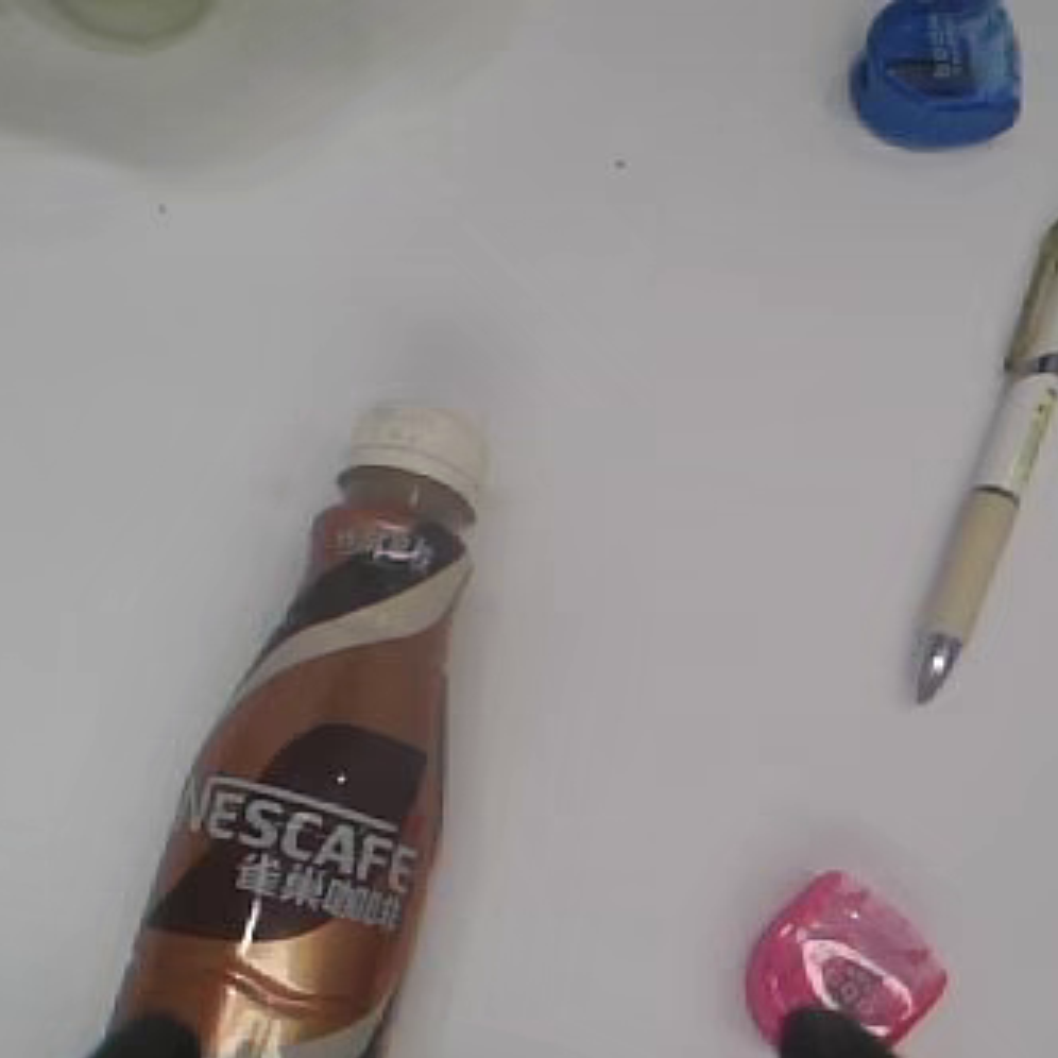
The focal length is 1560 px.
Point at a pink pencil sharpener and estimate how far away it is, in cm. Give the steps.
Position in the image: (852, 967)
Opposite edges: (774, 919), (895, 1040)
Apparent size = sqrt((895 - 774)^2 + (1040 - 919)^2) = 171 px
True size ≈ 3.6 cm
Depth = focal length * true size / apparent size = 1560 * 3.6 / 171 = 32.8 cm
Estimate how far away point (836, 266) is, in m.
0.398
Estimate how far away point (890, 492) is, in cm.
38.6
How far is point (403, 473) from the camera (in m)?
0.342
